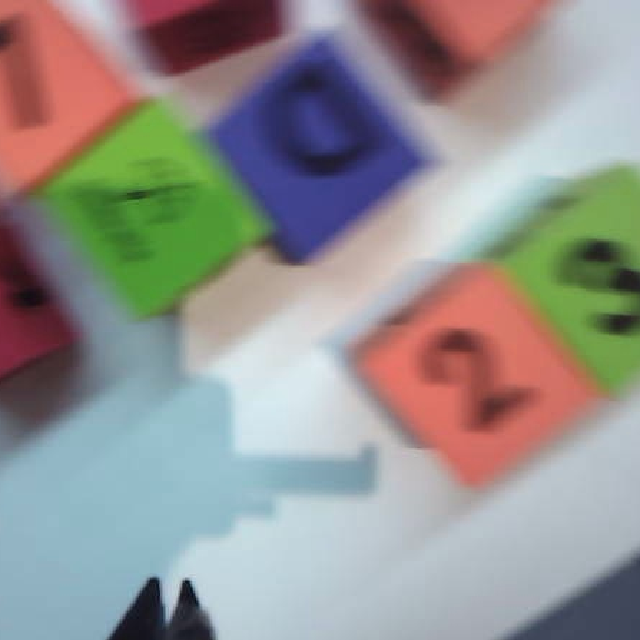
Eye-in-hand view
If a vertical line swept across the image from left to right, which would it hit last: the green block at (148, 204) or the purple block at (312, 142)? the purple block
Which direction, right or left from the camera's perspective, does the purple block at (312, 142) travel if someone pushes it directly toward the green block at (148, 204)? left
